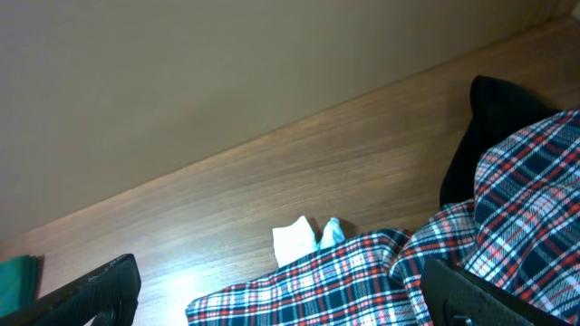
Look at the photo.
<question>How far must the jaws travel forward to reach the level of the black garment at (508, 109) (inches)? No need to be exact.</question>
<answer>13</answer>
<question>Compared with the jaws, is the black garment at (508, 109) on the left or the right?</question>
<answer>right</answer>
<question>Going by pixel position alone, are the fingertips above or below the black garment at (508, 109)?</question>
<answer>below</answer>
